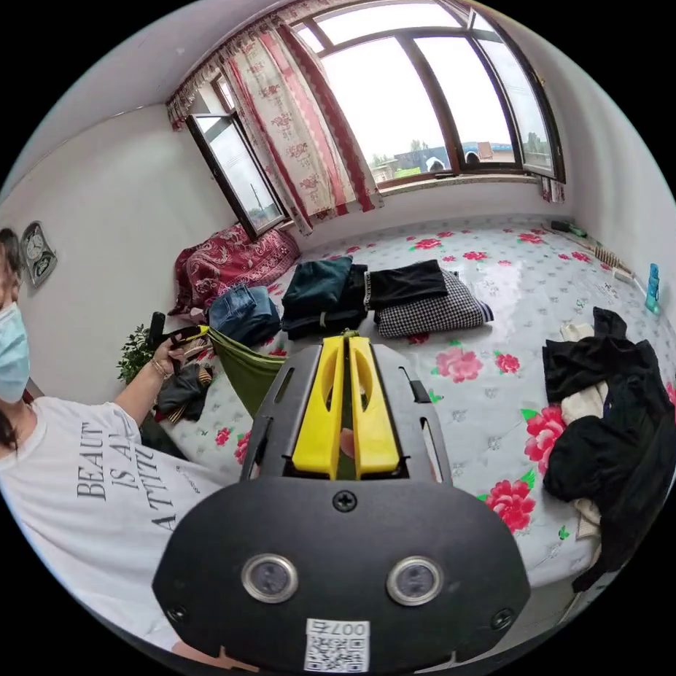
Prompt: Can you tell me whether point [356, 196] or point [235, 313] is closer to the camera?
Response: point [235, 313]

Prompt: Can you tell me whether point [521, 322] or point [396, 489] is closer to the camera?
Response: point [396, 489]

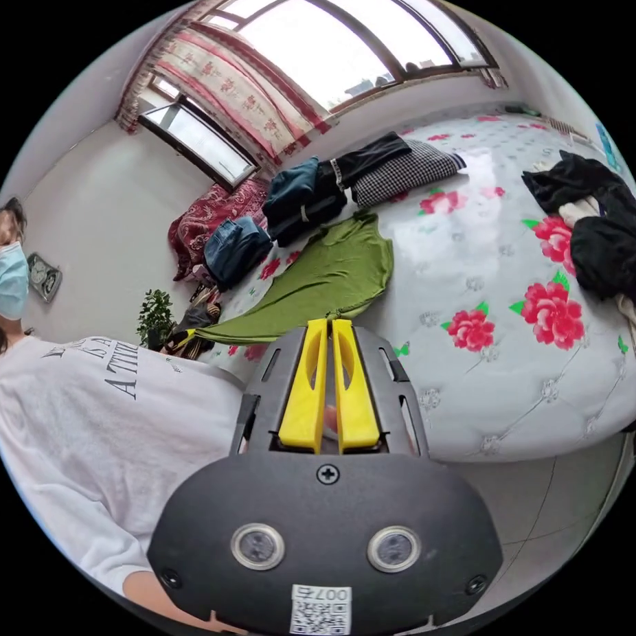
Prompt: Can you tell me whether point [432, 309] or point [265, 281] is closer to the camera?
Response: point [432, 309]

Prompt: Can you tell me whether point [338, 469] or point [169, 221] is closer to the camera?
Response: point [338, 469]

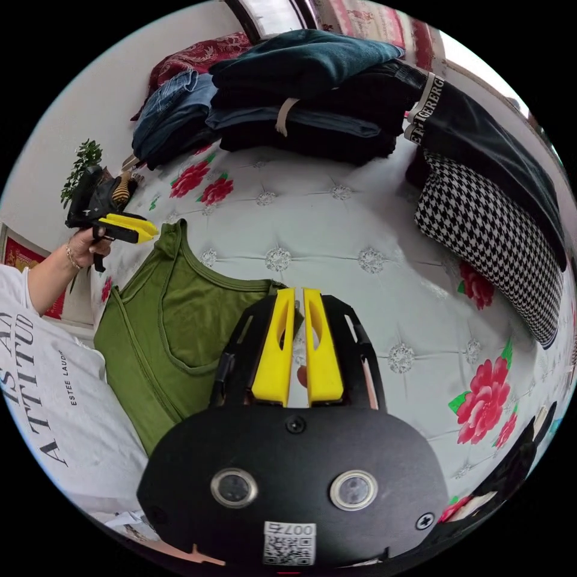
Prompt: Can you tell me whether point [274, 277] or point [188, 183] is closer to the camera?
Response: point [274, 277]

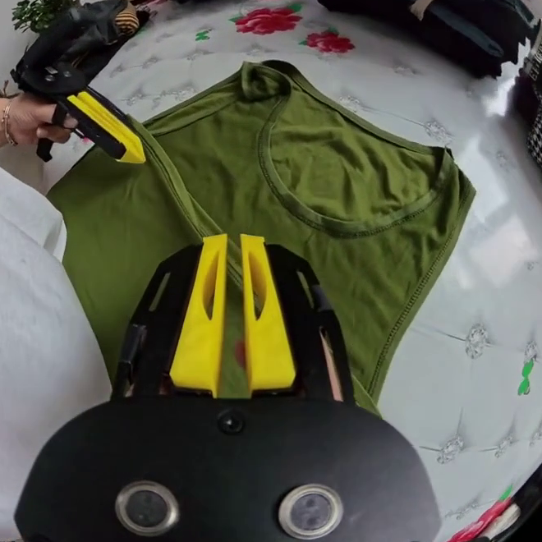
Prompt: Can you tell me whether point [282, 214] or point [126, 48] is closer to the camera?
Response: point [282, 214]

